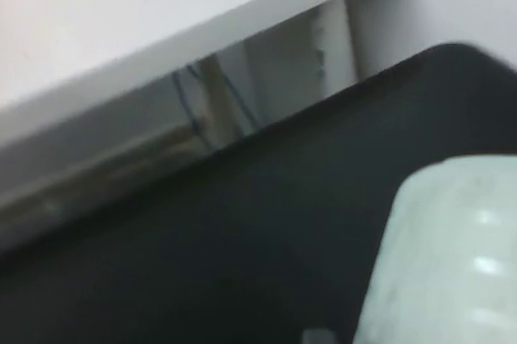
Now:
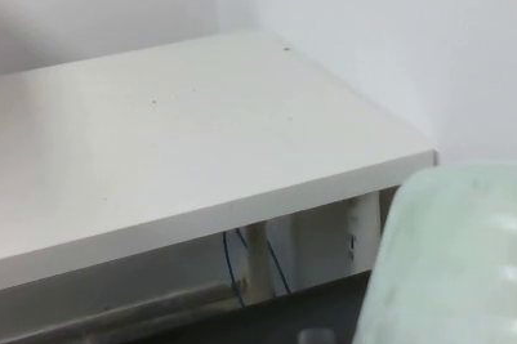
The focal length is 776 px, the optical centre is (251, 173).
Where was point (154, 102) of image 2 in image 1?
out of view
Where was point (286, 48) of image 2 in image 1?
out of view
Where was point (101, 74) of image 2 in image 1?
out of view
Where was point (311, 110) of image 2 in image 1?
out of view
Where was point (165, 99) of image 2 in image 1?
out of view
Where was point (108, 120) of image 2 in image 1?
out of view
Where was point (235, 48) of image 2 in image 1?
out of view
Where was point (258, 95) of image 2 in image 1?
out of view
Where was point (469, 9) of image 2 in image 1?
out of view
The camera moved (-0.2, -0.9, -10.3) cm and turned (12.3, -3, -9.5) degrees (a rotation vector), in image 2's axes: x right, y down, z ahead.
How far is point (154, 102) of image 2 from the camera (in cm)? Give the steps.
In image 1: out of view, so can't triangulate
Depth by eye ≈ 95.3 cm
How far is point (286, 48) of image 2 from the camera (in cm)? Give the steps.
In image 1: out of view, so can't triangulate
Depth by eye ≈ 107.0 cm
